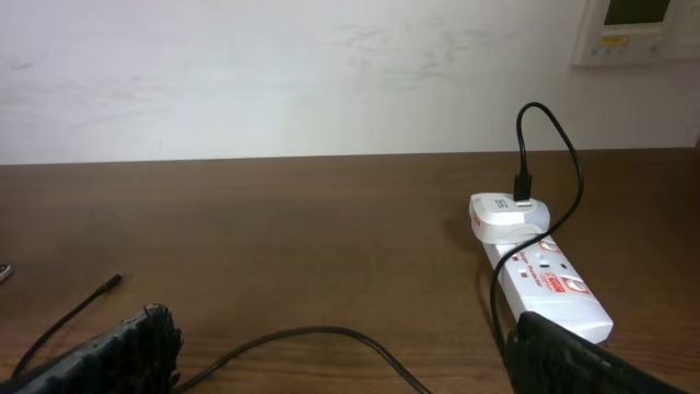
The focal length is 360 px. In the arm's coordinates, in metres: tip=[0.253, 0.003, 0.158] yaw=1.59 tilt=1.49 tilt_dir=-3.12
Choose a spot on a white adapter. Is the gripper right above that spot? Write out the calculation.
White adapter: at (545, 289)
Going straight down, the gripper lands: below the picture
Gap right in the picture ≈ 0.159 m
Gap up in the picture ≈ 0.155 m
Picture right, in the arm's axes = (cos(yaw), sin(yaw)) = (cos(1.59), sin(1.59)) = (-0.019, 1.000)
Picture up, in the arm's axes = (-sin(yaw), cos(yaw)) = (-1.000, -0.019)
Move = gap right × picture right + gap up × picture up = 0.159 × (-0.019, 1.000) + 0.155 × (-1.000, -0.019) = (-0.158, 0.156) m
Target = tip + move = (0.253, 0.003) + (-0.158, 0.156) = (0.095, 0.159) m
Length of the move = √((-0.158)² + 0.156²) = 0.222 m
Lined up (within 0.02 m)? 0.222 ≥ 0.02, so no
